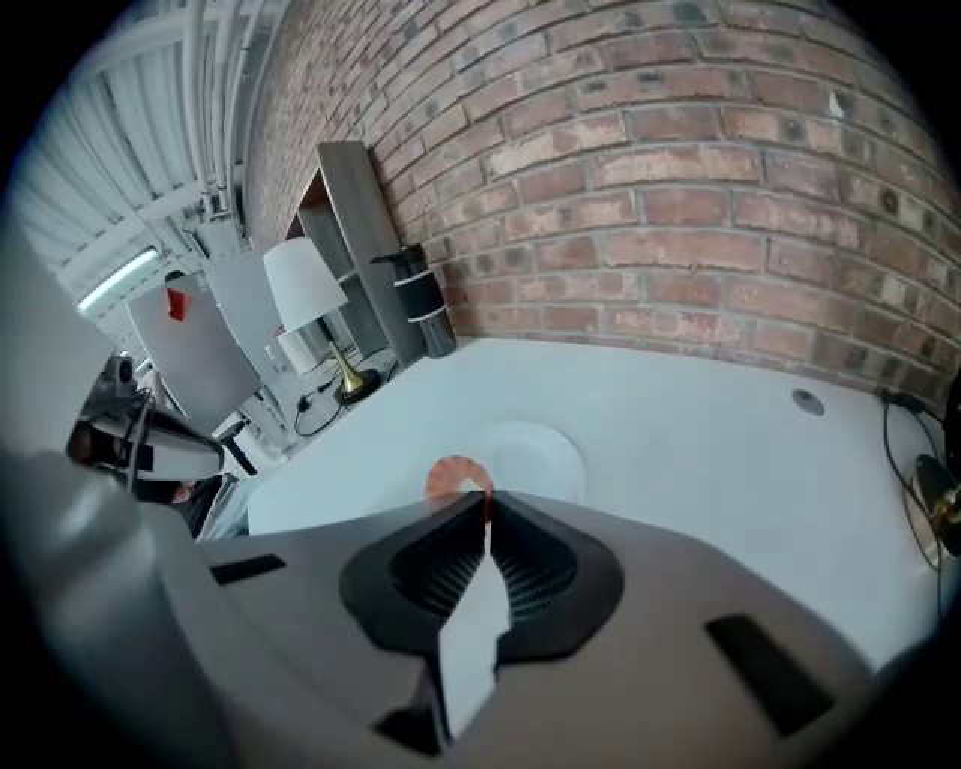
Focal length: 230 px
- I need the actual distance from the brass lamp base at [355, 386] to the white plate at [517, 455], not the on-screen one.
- 446 mm
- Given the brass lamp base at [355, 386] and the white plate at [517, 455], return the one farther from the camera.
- the brass lamp base
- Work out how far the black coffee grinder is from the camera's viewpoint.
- 441 mm
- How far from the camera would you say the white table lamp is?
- 365 mm
